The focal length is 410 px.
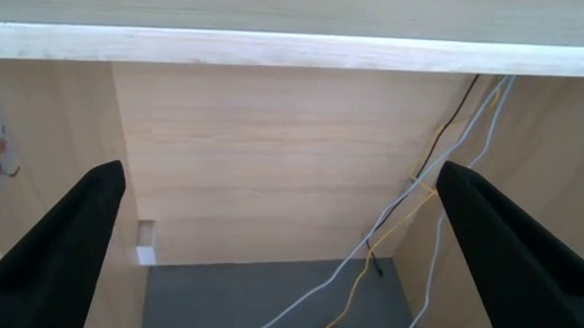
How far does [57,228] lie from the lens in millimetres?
91

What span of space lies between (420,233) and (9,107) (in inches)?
38.01

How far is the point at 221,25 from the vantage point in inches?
8.67

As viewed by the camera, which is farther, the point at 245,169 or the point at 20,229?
the point at 245,169

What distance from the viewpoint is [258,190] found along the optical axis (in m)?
0.950

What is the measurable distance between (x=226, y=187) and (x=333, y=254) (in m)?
0.419

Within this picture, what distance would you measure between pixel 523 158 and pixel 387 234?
17.27 inches

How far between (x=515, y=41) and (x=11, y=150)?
1.209 feet

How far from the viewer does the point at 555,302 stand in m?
0.085

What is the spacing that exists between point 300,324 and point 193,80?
66.9 centimetres

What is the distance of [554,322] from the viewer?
8.5 centimetres

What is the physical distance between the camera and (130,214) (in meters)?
0.852

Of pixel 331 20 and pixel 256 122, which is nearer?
pixel 331 20

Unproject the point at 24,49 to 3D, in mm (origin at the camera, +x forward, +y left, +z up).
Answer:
(194, 130, 56)

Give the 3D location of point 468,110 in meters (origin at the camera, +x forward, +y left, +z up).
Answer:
(0.863, -0.340, 0.101)

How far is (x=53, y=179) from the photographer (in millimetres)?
411

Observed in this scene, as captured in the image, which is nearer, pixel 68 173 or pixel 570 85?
pixel 68 173

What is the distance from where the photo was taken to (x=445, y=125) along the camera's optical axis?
90.1 centimetres

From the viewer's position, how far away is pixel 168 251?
1.044 m

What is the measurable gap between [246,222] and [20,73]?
72.2cm

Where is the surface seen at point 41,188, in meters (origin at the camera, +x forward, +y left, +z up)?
(0.385, 0.246, -0.024)

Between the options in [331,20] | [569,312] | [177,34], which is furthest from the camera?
[331,20]

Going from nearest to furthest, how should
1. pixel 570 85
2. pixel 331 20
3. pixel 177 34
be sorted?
pixel 177 34 < pixel 331 20 < pixel 570 85
